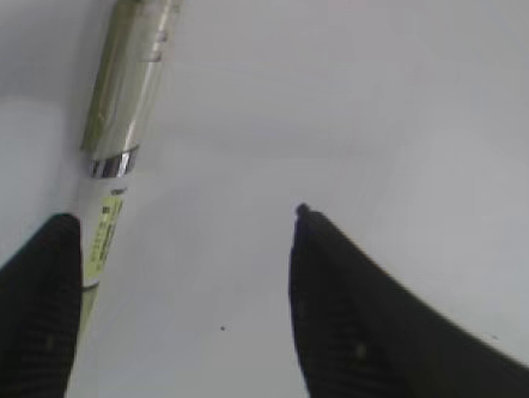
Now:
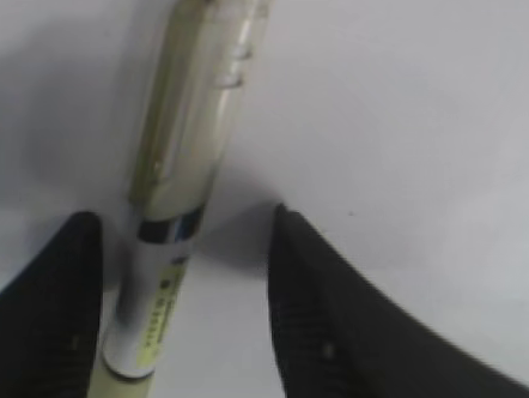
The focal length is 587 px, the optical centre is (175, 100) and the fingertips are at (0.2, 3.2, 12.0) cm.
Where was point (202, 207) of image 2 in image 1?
[137, 147]
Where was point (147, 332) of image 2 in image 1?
[92, 249]
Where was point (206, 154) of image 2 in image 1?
[137, 108]
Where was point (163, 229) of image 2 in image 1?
[106, 166]
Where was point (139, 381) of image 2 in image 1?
[88, 290]
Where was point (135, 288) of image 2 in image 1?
[81, 212]
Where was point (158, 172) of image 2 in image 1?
[103, 123]
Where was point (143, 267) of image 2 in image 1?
[89, 197]
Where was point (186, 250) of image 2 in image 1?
[124, 183]
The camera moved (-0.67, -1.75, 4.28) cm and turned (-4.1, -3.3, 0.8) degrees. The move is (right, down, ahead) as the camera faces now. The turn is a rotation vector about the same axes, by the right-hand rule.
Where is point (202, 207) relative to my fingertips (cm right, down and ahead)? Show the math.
In image 1: (137, 147)
Lens distortion: small
With the camera's turn undone = (137, 147) rotated by (4.1, 3.3, -0.8) degrees = (171, 105)
Parallax in y = 105 − 207 = -102 px
Pixels from centre = 105 − 100 = 5 px
Depth = (focal length × move down − pixels from centre × move ahead) / parallax = (587 × (-1.75) − 5 × 4.28) / (-102) = (-1027.25 − 21.4) / (-102) = -1048.65 / (-102) = 10.3 cm
Right of the camera = (x − centre x) × depth / focal length = (202 − 175) × 10.3 / 587 = 0.5 cm
Down from the camera = (y − centre y) × depth / focal length = (207 − 100) × 10.3 / 587 = 1.9 cm
From the fingertips = (right, down, depth) − fingertips = (0.5, 1.9, 10.3) − (0.2, 3.2, 12.0) = (0.3, -1.3, -1.7) cm
Would the fingertips close on that exact spot? no
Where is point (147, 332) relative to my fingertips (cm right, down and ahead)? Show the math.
In image 1: (92, 249)
Lens distortion: small
With the camera's turn undone = (92, 249) rotated by (4.1, 3.3, -0.8) degrees = (129, 205)
Parallax in y = 205 − 332 = -127 px
Pixels from centre = 205 − 100 = 105 px
Depth = (focal length × move down − pixels from centre × move ahead) / parallax = (587 × (-1.75) − 105 × 4.28) / (-127) = (-1027.25 − 449.4) / (-127) = -1476.65 / (-127) = 11.6 cm
Right of the camera = (x − centre x) × depth / focal length = (147 − 175) × 11.6 / 587 = -0.6 cm
Down from the camera = (y − centre y) × depth / focal length = (332 − 100) × 11.6 / 587 = 4.6 cm
From the fingertips = (right, down, depth) − fingertips = (-0.6, 4.6, 11.6) − (0.2, 3.2, 12.0) = (-0.8, 1.4, -0.4) cm
Would the fingertips close on that exact spot? maybe
